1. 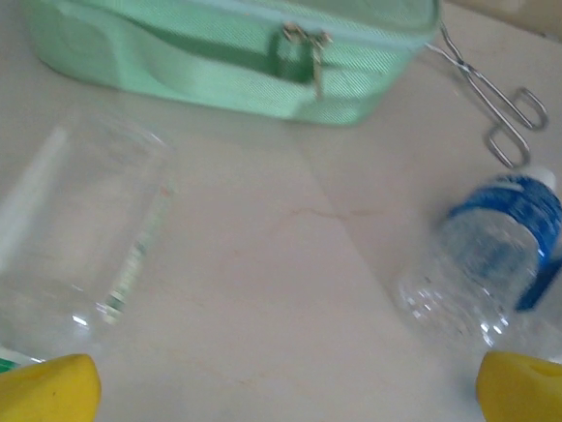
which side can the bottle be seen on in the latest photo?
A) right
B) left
A
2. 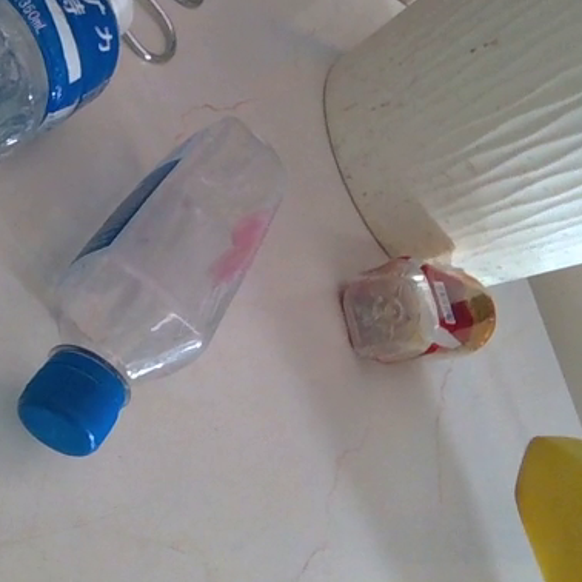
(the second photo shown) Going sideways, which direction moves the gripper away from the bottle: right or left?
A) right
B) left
A
